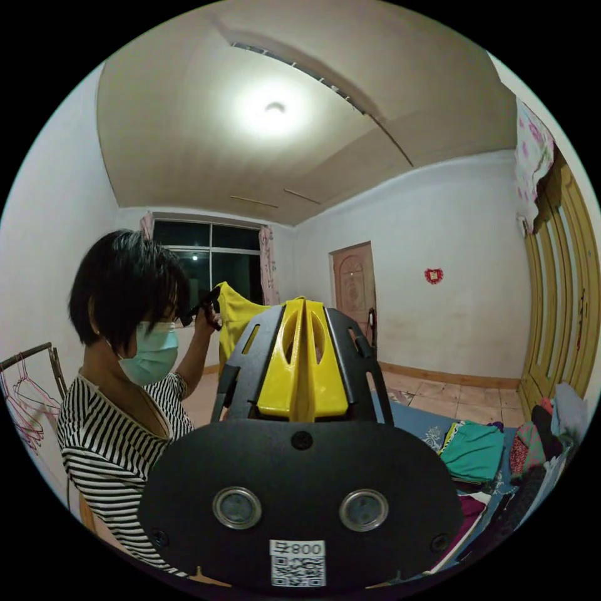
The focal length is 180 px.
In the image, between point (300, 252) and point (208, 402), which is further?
point (300, 252)

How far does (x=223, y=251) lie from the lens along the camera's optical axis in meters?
3.970

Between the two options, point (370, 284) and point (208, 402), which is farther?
point (370, 284)

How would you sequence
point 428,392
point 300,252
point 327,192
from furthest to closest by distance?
point 300,252
point 327,192
point 428,392

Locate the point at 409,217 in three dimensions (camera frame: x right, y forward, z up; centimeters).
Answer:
(190.6, 257.2, 160.4)

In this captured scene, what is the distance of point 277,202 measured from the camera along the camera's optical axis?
3449mm

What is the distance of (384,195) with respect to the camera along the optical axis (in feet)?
9.295

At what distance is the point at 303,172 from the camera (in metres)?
2.525

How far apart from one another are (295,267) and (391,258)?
105.72 inches

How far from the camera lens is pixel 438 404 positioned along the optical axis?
1.771 m

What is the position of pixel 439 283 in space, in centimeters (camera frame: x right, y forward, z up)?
(221.7, 232.4, 38.3)

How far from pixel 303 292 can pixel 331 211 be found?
85.62 inches

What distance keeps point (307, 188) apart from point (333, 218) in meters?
1.052

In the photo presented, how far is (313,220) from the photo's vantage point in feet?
13.967

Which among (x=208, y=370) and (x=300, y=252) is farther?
(x=300, y=252)

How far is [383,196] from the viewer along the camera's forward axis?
2.859m

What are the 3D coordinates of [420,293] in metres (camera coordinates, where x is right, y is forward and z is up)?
(1.992, 2.584, 0.243)

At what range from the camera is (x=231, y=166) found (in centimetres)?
215.0

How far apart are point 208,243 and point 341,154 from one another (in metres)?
3.425

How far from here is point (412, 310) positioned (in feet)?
8.884

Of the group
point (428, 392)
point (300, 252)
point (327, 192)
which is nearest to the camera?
point (428, 392)

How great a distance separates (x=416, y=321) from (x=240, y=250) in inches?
166.35

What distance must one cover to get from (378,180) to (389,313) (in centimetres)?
260.8
